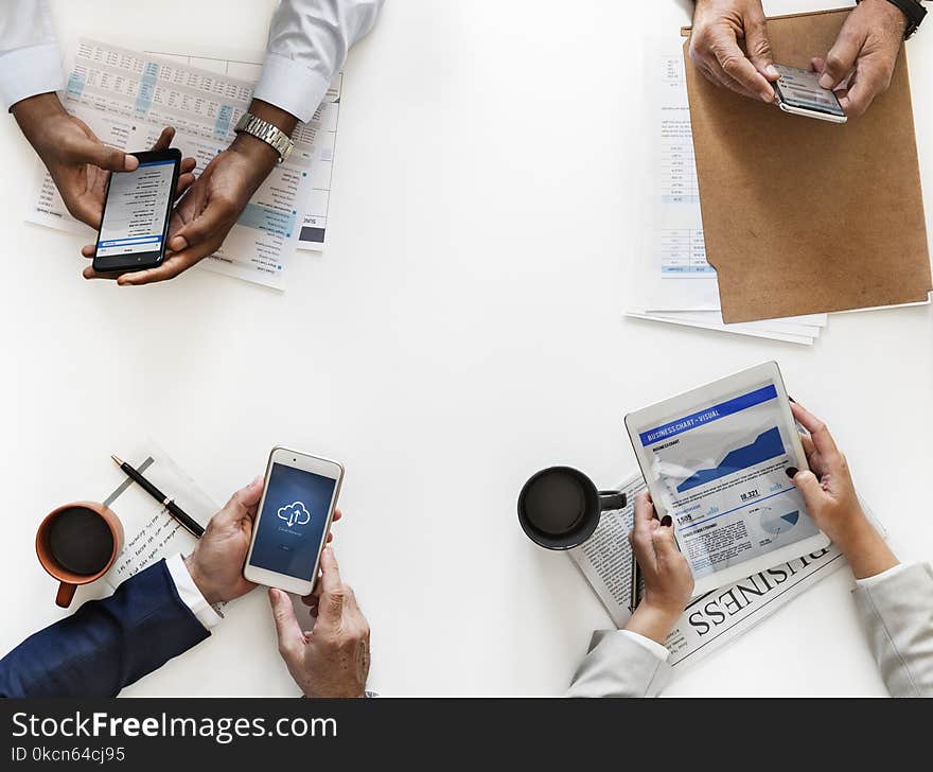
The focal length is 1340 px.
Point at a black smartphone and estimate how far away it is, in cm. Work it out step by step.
Pixel: (138, 213)
Endpoints: (115, 273), (162, 151)
Size in pixels = sqrt((162 - 115)^2 + (273 - 151)^2) = 131 px
True size ≈ 13.9 cm
Distance from the camera = focal length * true size / size in pixels = 1340 * 13.9 / 131 = 142.2 cm
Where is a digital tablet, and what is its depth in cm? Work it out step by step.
Pixel: (727, 476)
Endpoints: (702, 387), (755, 572)
Size in pixels = sqrt((755 - 702)^2 + (572 - 387)^2) = 192 px
True size ≈ 20.5 cm
Distance from the camera = focal length * true size / size in pixels = 1340 * 20.5 / 192 = 143.1 cm
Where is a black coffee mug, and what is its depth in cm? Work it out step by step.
Pixel: (563, 507)
Endpoints: (518, 515), (625, 496)
Size in pixels = sqrt((625 - 518)^2 + (515 - 496)^2) = 109 px
True size ≈ 11.4 cm
Distance from the camera = focal length * true size / size in pixels = 1340 * 11.4 / 109 = 140.1 cm
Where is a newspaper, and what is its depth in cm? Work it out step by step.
Pixel: (701, 610)
Endpoints: (574, 561), (841, 567)
Size in pixels = sqrt((841 - 574)^2 + (567 - 561)^2) = 267 px
True size ≈ 28.9 cm
Distance from the camera = focal length * true size / size in pixels = 1340 * 28.9 / 267 = 145.0 cm
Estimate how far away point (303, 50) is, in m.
1.432
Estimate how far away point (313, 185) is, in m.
1.473
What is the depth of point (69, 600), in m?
1.406
